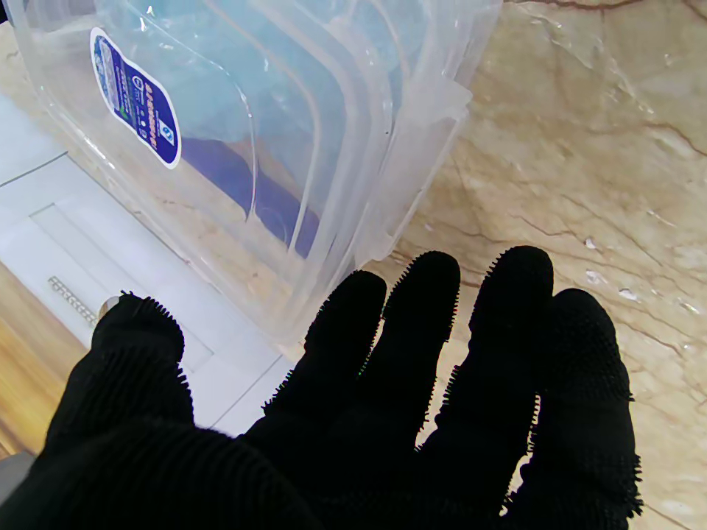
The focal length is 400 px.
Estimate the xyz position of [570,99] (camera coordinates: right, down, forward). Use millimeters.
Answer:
(76, -58, 147)

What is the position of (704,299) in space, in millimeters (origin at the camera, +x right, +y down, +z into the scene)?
(131, 13, 155)

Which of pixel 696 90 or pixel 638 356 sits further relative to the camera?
pixel 638 356

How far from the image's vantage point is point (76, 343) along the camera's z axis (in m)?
0.355

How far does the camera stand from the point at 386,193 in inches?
8.39

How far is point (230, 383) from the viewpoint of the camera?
37.6cm

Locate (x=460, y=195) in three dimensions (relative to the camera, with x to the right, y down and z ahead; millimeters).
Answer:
(49, -32, 191)

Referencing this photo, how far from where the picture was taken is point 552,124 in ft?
0.506

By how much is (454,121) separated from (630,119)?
2.44 inches

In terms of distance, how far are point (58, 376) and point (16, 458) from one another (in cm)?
7.0

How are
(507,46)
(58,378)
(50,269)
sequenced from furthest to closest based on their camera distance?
(50,269), (58,378), (507,46)

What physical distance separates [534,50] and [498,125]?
2.8cm

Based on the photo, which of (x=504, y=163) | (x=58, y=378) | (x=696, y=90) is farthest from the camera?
(x=58, y=378)

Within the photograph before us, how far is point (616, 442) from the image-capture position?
0.088 m

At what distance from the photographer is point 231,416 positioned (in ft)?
1.184

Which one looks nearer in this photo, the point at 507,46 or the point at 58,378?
the point at 507,46

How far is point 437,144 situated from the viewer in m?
0.184

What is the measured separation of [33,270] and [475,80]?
431 millimetres

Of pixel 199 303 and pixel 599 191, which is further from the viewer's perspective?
pixel 199 303

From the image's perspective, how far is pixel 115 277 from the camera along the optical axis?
398 millimetres

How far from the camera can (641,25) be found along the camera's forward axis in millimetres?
127

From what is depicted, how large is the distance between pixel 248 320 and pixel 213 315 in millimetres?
36

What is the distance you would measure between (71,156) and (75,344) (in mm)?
235
